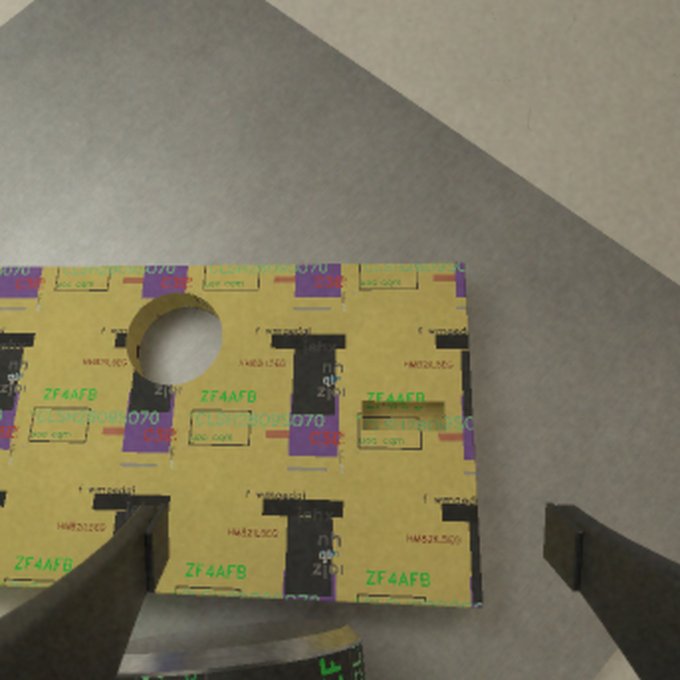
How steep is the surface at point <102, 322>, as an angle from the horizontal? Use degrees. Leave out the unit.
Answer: 0
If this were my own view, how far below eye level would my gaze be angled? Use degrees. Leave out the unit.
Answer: 70
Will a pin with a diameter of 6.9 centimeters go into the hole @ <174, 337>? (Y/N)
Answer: N
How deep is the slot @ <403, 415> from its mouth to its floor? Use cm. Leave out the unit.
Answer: 0.8
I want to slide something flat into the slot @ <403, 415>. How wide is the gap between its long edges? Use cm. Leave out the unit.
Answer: 1.2
